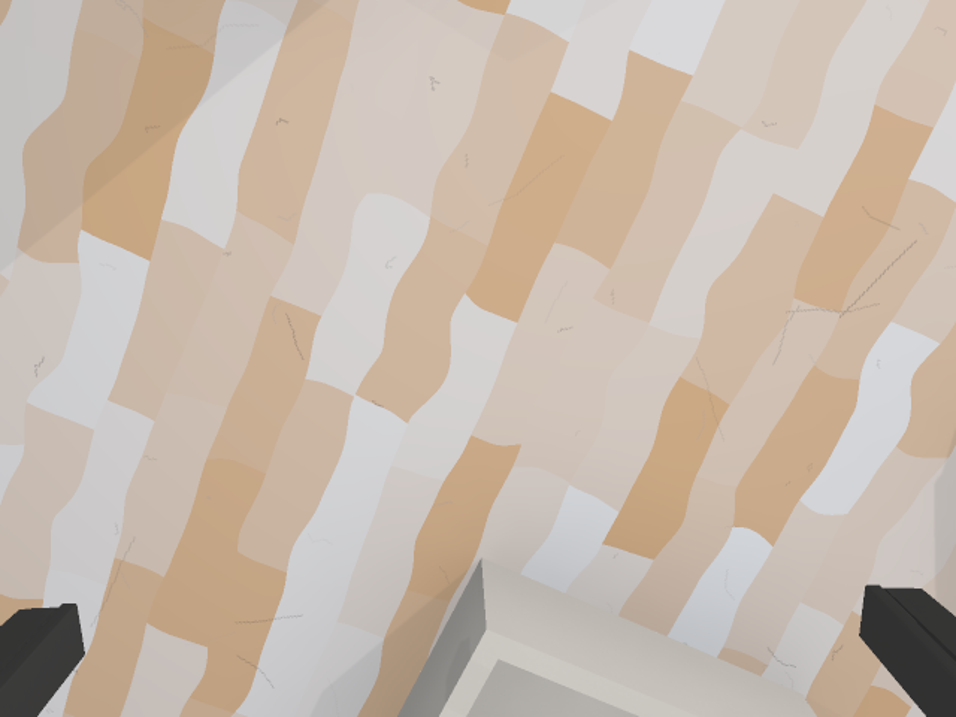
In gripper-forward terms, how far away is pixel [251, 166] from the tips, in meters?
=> 0.064 m
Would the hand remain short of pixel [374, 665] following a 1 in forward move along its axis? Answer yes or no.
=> yes
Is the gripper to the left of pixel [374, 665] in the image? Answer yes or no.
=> no
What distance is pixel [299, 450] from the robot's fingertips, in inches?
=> 2.9 in
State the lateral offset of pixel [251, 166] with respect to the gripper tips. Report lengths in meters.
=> 0.044 m left
